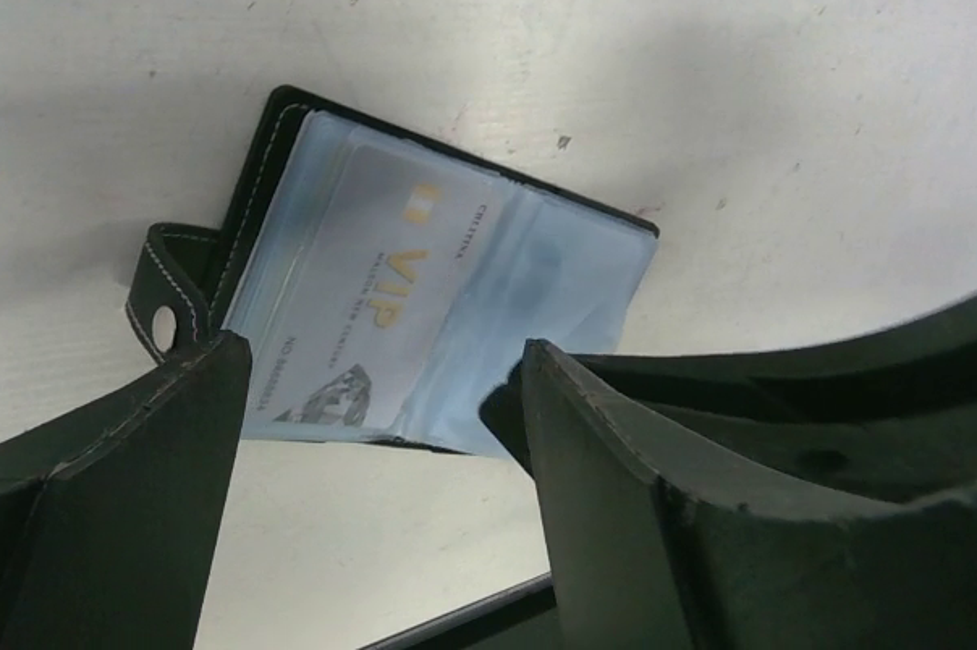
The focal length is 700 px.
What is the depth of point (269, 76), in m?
0.17
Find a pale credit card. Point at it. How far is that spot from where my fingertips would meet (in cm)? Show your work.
Where the fingertips would meet: at (381, 350), depth ≈ 14.9 cm
Pale credit card: at (406, 225), depth ≈ 19.9 cm
Ahead = object depth - fingertip depth = 19.9 - 14.9 = 5.0 cm
Right of the fingertips ≈ 0.6 cm
Down from the fingertips ≈ -3.0 cm
Straight-line distance = √(ahead² + right² + down²) = √(5.0² + 0.6² + (-3.0)²) = 5.9 cm
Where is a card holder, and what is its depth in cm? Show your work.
Location: (516, 269)
Opposite edges: (326, 439), (439, 143)
Span in pixels = √((439 - 326)² + (439 - 143)²) = 317 px
Physical span ≈ 9.8 cm
Distance from the camera = focal length × physical span / span in pixels = 700 × 9.8 / 317 = 21.6 cm
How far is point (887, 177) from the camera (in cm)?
33.1
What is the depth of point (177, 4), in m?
0.15
